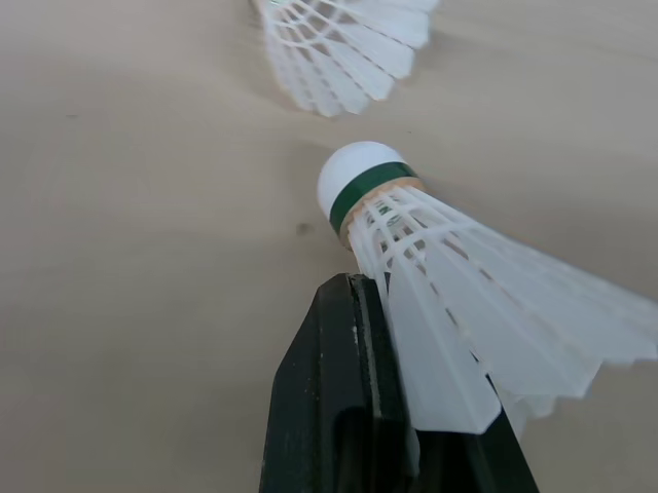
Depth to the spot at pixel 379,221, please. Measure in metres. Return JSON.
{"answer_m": 0.094}
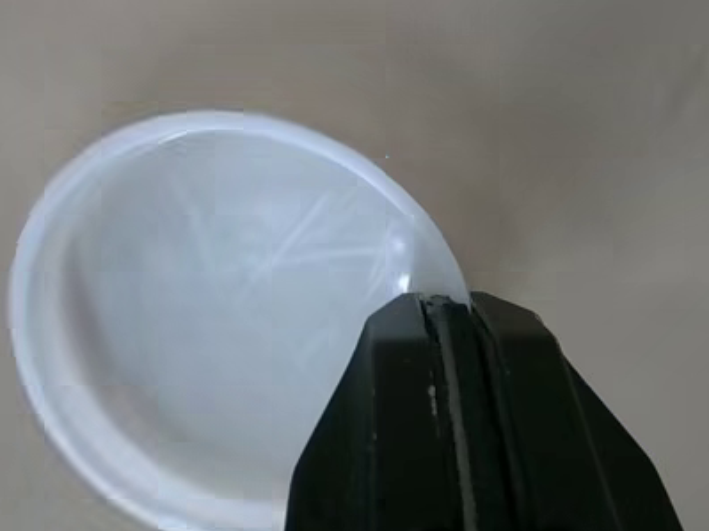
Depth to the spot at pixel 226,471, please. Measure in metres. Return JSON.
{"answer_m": 0.110}
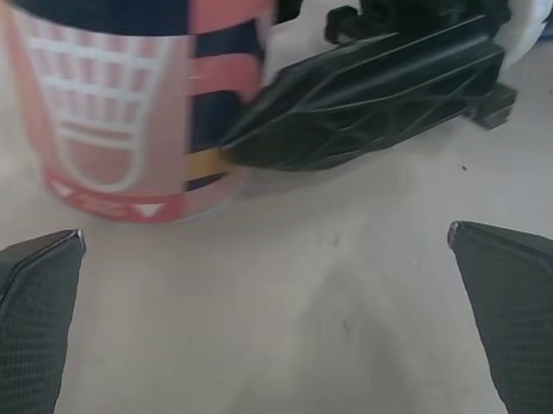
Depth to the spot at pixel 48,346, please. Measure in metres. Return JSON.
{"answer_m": 0.075}
